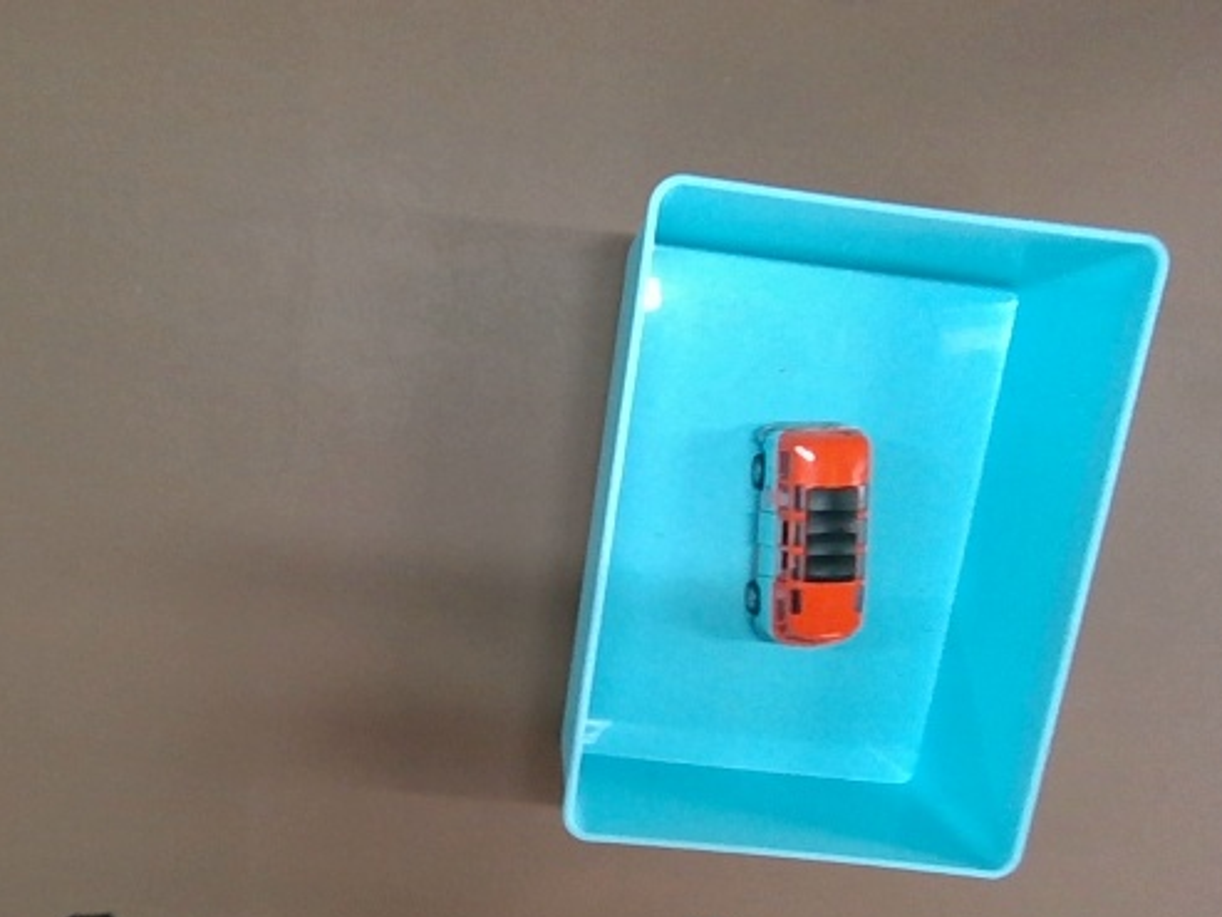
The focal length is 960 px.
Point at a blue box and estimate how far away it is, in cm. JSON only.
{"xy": [980, 340], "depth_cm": 53.9}
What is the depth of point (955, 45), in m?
0.510
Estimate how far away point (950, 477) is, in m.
0.554
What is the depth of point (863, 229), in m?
0.462
